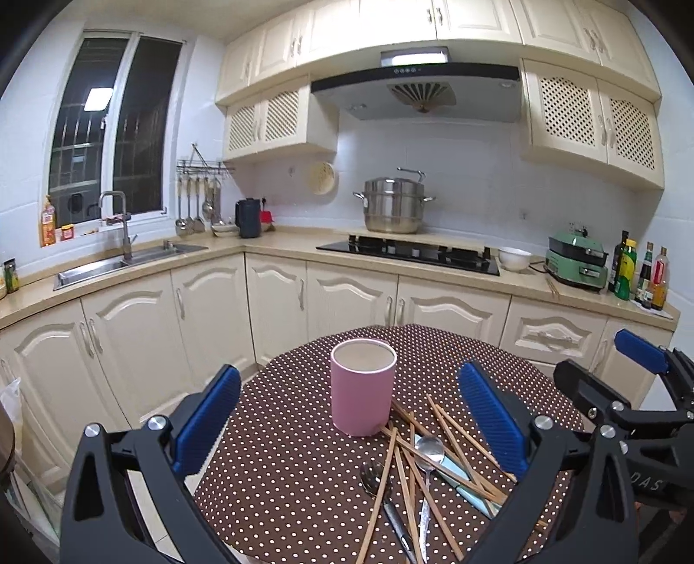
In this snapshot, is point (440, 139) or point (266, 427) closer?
point (266, 427)

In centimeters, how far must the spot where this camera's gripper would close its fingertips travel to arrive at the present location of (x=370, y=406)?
20.4

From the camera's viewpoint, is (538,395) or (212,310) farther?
(212,310)

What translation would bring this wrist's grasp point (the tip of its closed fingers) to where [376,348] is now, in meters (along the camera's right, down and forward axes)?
(0.037, 0.044, 0.224)

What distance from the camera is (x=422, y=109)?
103.7 centimetres

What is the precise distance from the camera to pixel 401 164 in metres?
1.37

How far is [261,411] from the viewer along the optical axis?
34.8 centimetres

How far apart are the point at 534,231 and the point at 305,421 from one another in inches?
53.58

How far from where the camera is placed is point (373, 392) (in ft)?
0.97

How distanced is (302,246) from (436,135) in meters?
0.94

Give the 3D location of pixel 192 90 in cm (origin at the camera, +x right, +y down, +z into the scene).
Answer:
(-105.6, -134.4, 118.5)

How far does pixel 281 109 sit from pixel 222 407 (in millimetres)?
1656

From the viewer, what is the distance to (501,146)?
3.494 ft

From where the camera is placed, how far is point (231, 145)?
1.53 m

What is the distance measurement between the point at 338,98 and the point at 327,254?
800 mm

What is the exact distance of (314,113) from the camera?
1247 millimetres

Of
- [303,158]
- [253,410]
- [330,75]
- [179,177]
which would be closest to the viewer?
[253,410]

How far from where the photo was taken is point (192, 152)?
53.98 inches

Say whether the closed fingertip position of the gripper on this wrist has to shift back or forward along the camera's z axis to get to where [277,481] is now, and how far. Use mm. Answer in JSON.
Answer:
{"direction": "forward", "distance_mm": 105}

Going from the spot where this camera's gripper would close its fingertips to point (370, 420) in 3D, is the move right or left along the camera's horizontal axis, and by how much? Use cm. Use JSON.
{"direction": "right", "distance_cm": 2.7}

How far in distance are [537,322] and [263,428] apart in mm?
867

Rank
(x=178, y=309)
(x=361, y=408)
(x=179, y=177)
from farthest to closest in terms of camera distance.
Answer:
(x=179, y=177), (x=178, y=309), (x=361, y=408)

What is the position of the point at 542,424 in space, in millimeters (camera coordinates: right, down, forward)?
(62, 43, 60)

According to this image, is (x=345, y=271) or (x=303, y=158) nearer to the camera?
(x=345, y=271)

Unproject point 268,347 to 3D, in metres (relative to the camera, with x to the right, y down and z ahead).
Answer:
(-0.451, 0.321, 1.417)

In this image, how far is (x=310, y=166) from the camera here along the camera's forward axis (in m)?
1.63

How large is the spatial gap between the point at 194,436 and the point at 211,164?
6.407ft
